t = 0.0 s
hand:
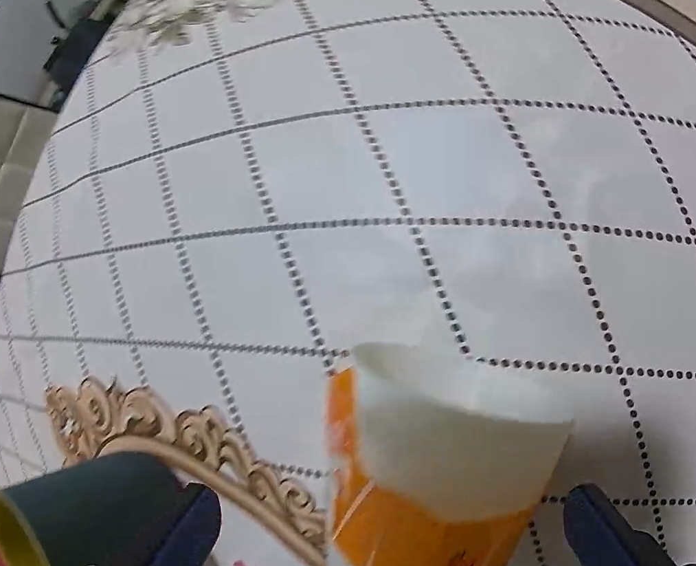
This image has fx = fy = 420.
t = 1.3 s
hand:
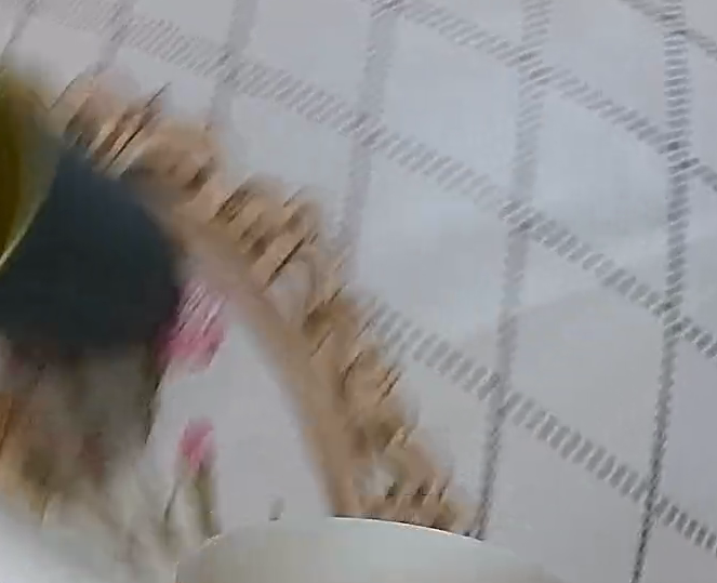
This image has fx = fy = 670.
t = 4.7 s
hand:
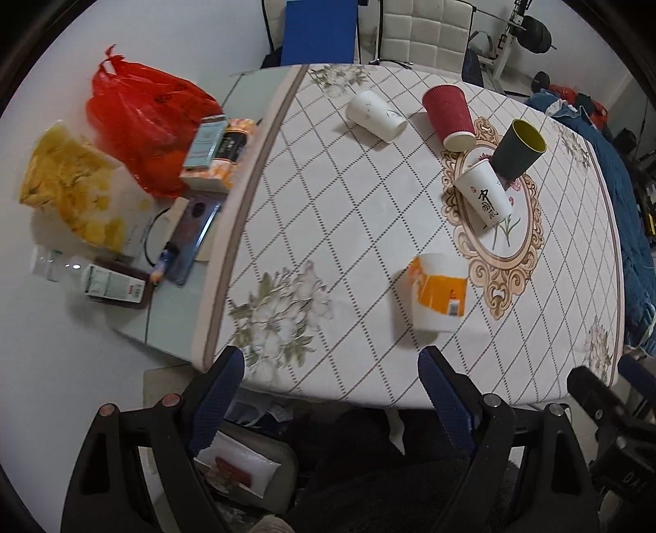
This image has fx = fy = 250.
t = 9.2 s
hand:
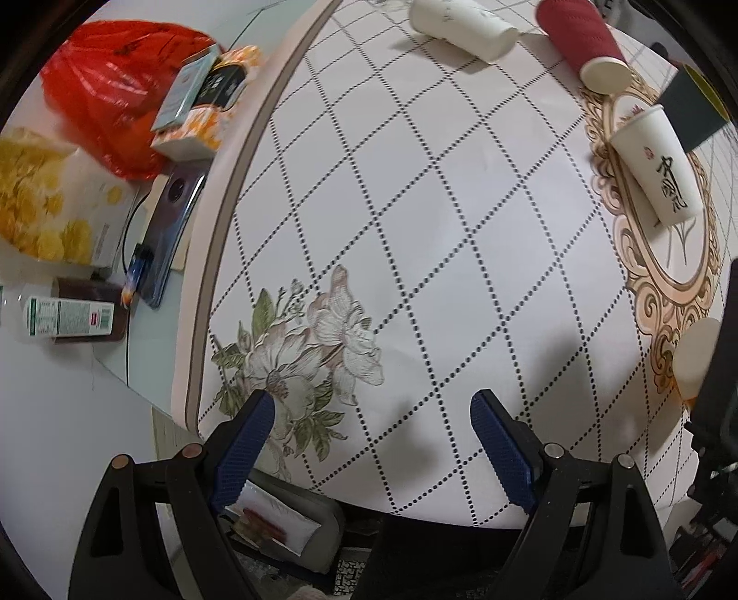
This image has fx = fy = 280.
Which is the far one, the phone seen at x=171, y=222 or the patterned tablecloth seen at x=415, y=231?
The phone

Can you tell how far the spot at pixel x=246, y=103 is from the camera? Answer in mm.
220 mm

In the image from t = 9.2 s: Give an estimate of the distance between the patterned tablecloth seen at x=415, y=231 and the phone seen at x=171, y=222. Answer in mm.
258 mm

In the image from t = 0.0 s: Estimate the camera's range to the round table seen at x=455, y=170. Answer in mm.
176 mm

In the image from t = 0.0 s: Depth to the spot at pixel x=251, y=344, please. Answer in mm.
203 mm

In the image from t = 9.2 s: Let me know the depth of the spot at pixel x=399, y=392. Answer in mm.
191 mm

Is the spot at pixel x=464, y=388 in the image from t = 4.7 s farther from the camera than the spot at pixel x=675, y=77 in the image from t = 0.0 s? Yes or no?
No

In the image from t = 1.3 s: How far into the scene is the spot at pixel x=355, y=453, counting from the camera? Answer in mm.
222 mm

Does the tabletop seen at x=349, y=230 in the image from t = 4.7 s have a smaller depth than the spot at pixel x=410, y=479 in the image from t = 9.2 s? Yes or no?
No

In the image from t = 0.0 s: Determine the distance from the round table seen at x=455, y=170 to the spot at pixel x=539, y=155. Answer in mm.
38 mm

